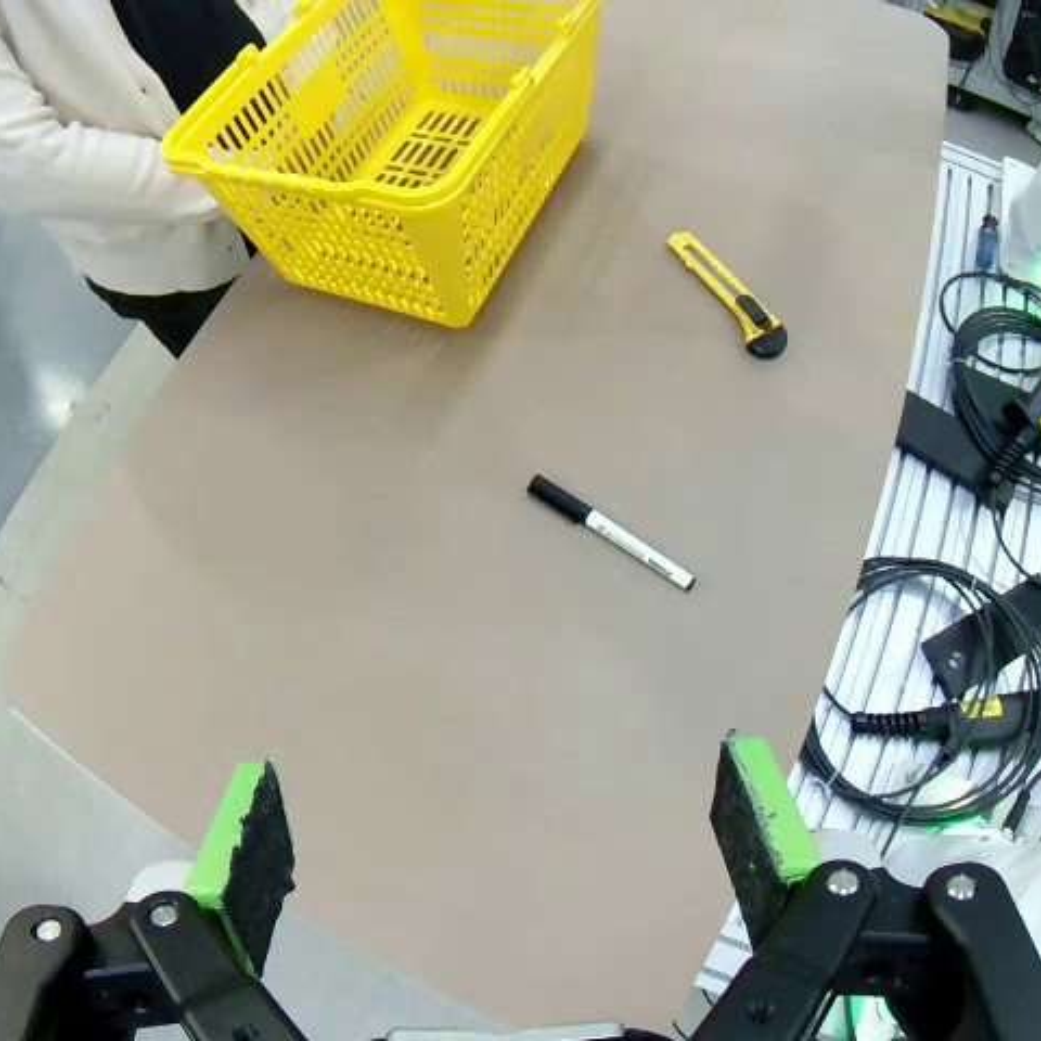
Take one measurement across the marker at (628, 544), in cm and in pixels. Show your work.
Physical size ≈ 13.7 cm
Edges: (530, 481), (693, 586)
Size in the image = √((693 − 530)² + (586 − 481)²) = 194 px
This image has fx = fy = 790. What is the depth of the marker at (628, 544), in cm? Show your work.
Distance = focal length × physical size ÷ size in the image = 790 × 13.7 ÷ 194 = 55.8 cm
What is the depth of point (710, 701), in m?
0.492
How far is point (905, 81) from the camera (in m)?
0.701
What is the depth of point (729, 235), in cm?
63.8
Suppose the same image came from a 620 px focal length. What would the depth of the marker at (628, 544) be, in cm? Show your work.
Distance = focal length × physical size ÷ size in the image = 620 × 13.7 ÷ 194 = 43.8 cm
